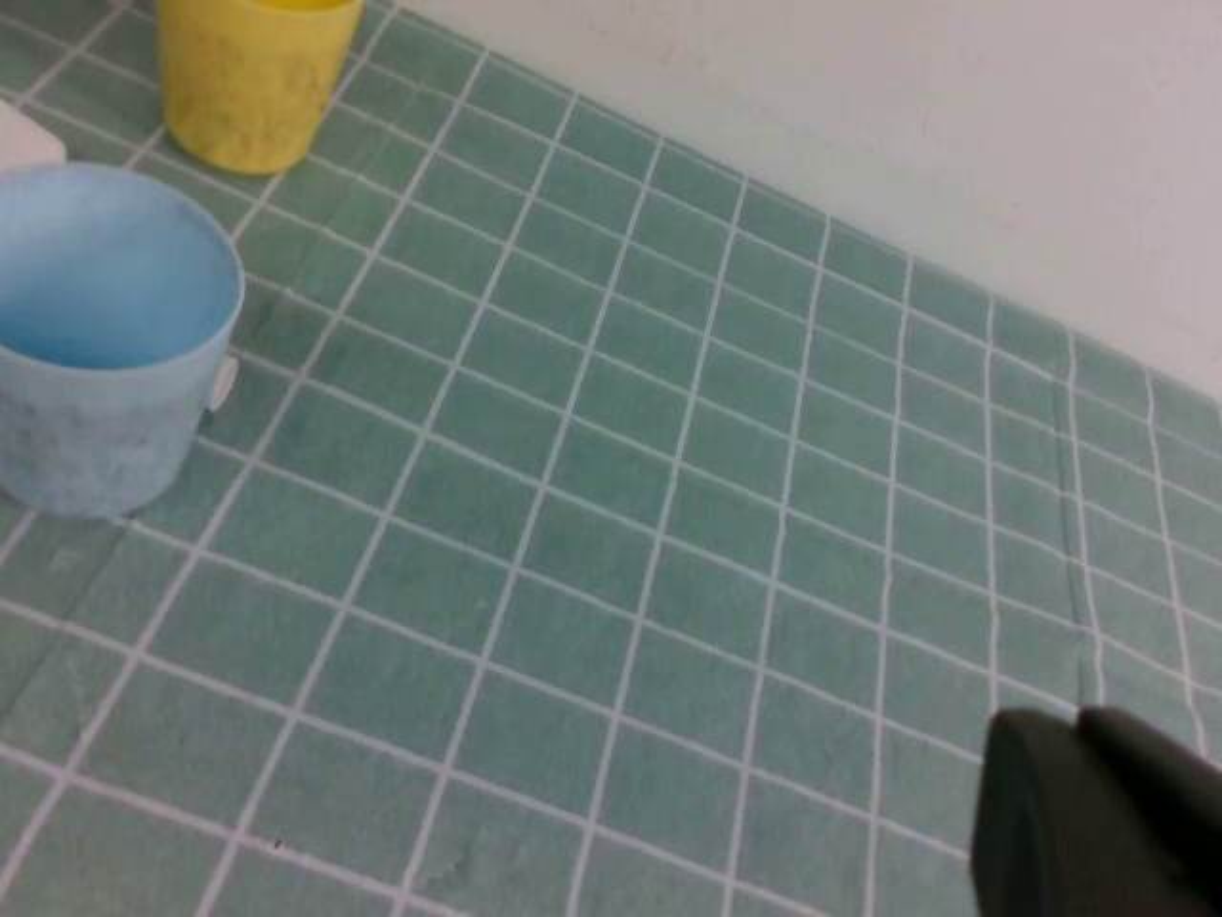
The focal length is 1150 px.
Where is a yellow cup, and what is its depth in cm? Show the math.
Location: (249, 65)
Edge pixels: (163, 86), (333, 86)
Size in pixels = 333 - 163 = 170 px
Actual size ~ 6.5 cm
Distance = focal length * actual size / size in pixels = 1150 * 6.5 / 170 = 44.0 cm
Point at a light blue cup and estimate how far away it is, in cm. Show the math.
Location: (121, 276)
Edge pixels: (122, 170), (122, 512)
Size in pixels = 512 - 170 = 342 px
Actual size ~ 10.4 cm
Distance = focal length * actual size / size in pixels = 1150 * 10.4 / 342 = 35.0 cm
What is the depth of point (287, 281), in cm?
45.7
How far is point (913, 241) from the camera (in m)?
0.645
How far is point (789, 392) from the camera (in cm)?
53.5
